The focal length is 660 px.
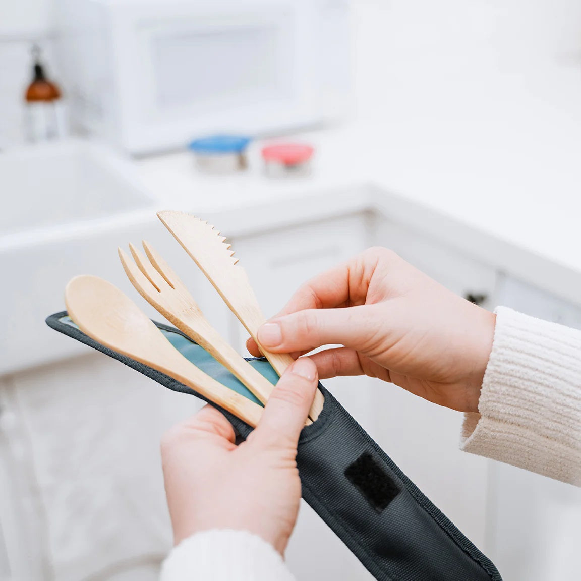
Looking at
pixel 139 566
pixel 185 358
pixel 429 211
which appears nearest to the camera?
pixel 185 358

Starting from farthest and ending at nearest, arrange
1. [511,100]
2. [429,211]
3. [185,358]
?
[511,100] > [429,211] > [185,358]

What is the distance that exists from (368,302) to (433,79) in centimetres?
107

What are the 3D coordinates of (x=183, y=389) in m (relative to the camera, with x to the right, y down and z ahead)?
(-0.08, 0.07, 0.50)

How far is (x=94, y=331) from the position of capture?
0.45m

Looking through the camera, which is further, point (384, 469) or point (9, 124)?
point (9, 124)

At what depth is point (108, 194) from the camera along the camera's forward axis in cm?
107

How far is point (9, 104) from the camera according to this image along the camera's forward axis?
118 centimetres

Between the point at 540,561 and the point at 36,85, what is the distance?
107cm

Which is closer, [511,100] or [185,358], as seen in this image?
[185,358]

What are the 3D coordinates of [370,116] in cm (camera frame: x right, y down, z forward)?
(17, -36, 136)

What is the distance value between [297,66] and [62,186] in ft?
1.51

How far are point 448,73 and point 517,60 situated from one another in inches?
8.2

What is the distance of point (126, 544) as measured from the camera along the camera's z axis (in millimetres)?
994

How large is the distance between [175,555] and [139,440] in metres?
0.58

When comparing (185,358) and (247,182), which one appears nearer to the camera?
(185,358)

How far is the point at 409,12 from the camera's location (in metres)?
1.42

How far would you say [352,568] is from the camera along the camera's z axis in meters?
1.18

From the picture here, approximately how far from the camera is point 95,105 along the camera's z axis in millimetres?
1140

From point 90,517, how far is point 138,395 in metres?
0.20

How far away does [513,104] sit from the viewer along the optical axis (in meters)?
1.34

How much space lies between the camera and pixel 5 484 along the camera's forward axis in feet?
2.87

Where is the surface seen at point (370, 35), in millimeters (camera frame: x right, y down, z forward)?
(170, -544, 1406)
